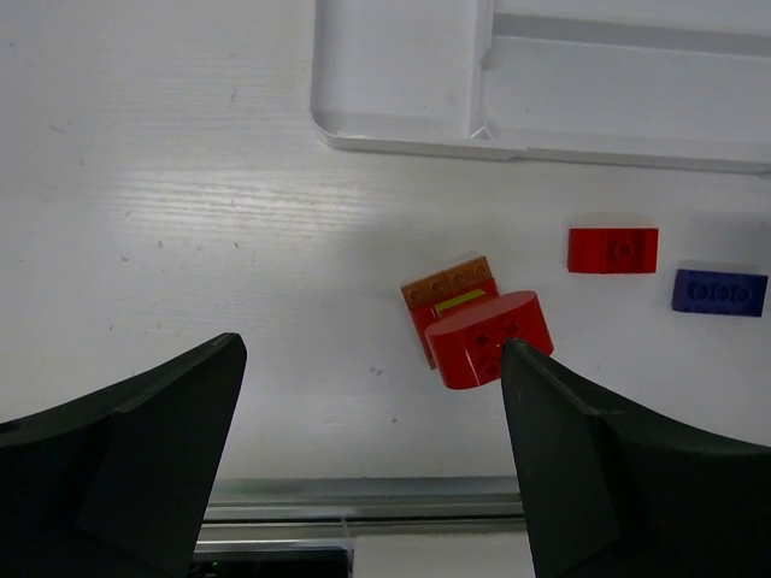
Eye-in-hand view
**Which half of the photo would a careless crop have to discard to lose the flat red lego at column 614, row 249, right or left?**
right

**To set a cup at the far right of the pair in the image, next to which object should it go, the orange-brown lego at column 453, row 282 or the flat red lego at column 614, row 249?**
the flat red lego

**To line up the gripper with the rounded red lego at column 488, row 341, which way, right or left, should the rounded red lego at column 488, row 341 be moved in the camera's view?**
left

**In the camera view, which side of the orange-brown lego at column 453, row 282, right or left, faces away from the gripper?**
right

